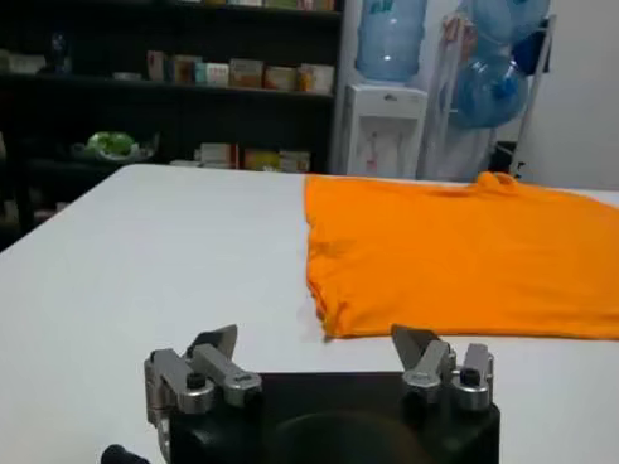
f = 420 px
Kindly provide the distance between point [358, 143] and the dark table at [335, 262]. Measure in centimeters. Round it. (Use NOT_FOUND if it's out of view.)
NOT_FOUND
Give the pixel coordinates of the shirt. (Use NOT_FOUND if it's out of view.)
[499, 260]
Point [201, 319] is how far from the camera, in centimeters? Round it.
35
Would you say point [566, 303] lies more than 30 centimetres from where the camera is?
Yes
